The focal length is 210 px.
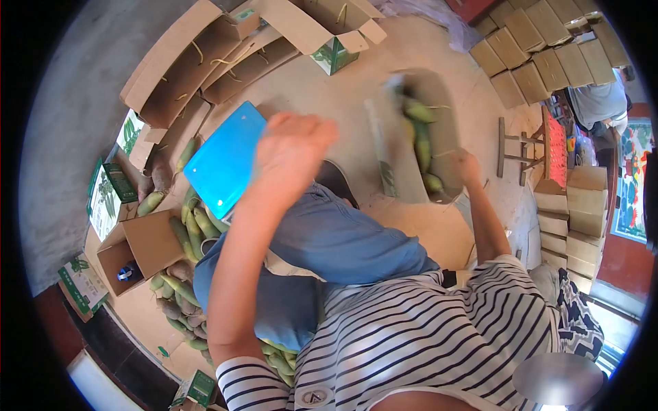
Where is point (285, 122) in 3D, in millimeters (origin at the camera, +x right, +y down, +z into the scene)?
(-61, -86, 215)

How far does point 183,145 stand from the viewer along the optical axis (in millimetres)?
646

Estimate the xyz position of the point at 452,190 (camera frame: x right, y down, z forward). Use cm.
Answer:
(31.5, -3.1, 53.9)

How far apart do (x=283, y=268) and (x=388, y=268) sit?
19.72 inches

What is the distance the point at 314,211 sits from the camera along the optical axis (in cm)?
30.1

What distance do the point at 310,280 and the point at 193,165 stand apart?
1.727 ft

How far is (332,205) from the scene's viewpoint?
1.089ft

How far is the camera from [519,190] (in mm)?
835

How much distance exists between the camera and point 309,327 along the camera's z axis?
0.35 m

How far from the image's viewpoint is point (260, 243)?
212mm

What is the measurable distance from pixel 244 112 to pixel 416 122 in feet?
1.77

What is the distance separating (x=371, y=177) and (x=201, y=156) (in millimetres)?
585

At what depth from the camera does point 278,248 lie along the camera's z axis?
11.26 inches

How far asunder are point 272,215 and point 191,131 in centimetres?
73.0

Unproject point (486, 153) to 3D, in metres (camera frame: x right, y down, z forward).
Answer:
(0.676, -0.222, 0.793)

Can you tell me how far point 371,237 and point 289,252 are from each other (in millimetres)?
148

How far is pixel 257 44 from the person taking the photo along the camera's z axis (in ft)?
1.60

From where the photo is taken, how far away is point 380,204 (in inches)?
29.35
